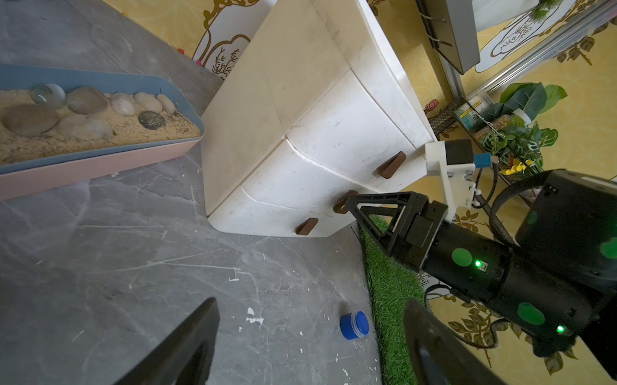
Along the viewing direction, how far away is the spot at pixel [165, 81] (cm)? About 27.6 cm
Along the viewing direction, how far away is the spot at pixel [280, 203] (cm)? About 26.0 cm
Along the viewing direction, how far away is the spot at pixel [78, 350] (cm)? About 15.5 cm
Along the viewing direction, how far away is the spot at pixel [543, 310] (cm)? About 18.0 cm
